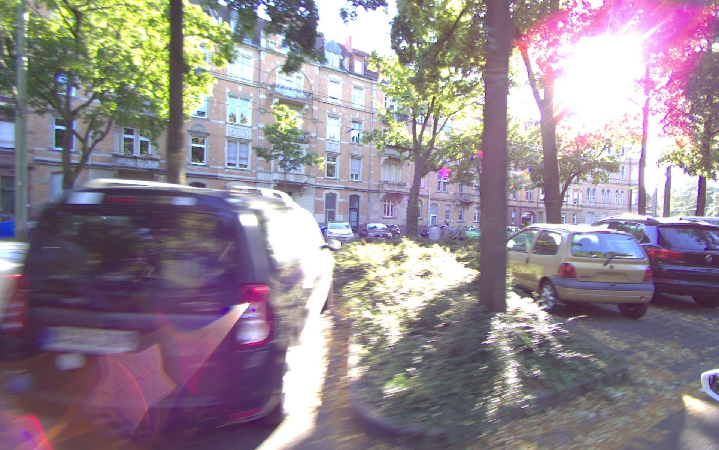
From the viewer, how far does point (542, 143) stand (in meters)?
13.0

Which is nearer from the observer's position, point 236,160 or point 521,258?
point 521,258

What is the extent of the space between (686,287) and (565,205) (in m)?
62.2

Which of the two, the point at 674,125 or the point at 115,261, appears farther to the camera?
the point at 674,125

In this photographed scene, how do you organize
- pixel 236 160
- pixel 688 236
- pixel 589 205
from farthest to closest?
pixel 589 205
pixel 236 160
pixel 688 236

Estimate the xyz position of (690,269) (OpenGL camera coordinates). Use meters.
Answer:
(6.03, -0.74, -6.77)

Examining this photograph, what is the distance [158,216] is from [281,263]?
904mm

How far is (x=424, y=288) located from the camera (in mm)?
5003

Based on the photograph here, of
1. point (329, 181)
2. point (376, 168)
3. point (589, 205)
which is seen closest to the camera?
point (329, 181)

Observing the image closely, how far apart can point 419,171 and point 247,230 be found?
24867mm

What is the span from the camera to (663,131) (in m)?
14.2

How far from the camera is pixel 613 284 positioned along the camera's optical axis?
5783 mm

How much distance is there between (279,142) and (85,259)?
19.6 metres

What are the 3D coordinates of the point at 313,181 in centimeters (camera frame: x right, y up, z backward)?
(-489, 442, -3691)

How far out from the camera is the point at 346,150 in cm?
3929

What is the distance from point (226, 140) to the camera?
107 feet

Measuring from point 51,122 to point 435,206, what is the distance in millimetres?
37891

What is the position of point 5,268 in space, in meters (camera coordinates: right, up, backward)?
(-1.98, -0.22, -2.05)

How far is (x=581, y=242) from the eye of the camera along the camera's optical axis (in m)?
6.80

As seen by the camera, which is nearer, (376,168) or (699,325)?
(699,325)

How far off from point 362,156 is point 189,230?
39059 millimetres

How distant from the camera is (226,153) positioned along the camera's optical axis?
107ft

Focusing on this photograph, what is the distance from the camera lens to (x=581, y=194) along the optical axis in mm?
63790
